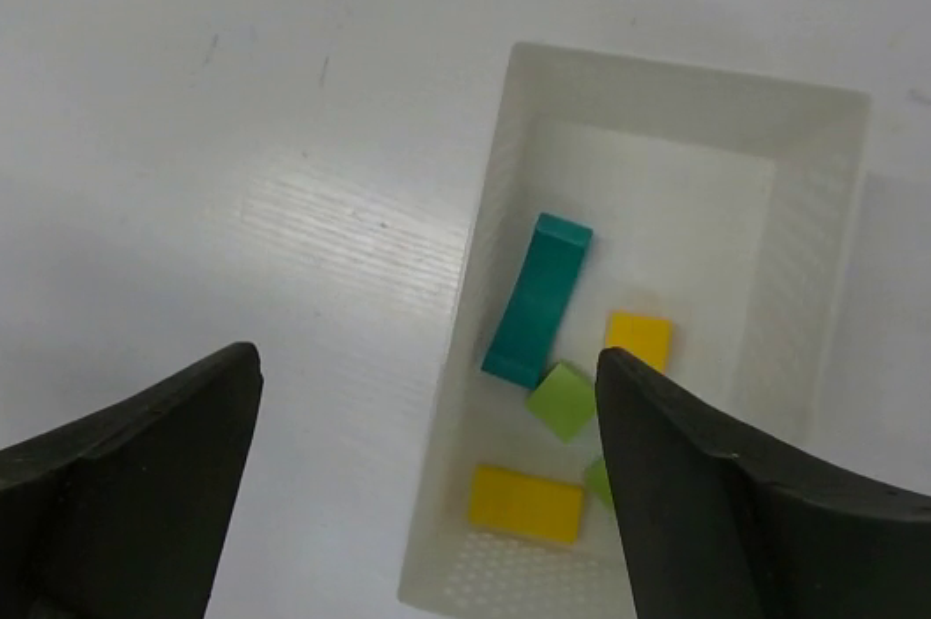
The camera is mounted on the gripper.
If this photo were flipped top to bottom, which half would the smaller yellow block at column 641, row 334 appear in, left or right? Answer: Right
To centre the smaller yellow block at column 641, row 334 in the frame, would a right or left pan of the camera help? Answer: Right
